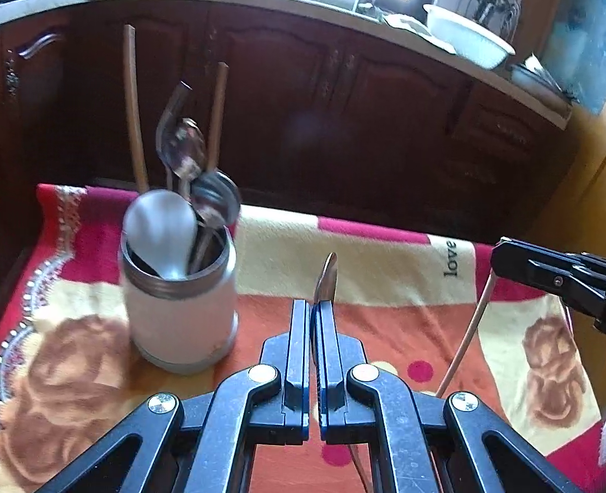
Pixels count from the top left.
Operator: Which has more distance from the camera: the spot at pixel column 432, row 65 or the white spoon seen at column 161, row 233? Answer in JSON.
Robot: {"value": "spot at pixel column 432, row 65"}
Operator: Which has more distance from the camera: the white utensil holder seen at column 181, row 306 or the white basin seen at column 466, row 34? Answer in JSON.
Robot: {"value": "white basin"}
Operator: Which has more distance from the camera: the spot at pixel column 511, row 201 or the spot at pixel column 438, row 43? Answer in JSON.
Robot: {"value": "spot at pixel column 511, row 201"}
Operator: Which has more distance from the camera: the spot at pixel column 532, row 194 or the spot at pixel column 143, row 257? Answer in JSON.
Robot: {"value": "spot at pixel column 532, row 194"}
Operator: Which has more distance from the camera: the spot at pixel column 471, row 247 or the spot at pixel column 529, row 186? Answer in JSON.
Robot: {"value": "spot at pixel column 529, row 186"}
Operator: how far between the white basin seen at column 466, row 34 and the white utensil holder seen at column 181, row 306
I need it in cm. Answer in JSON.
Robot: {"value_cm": 111.0}
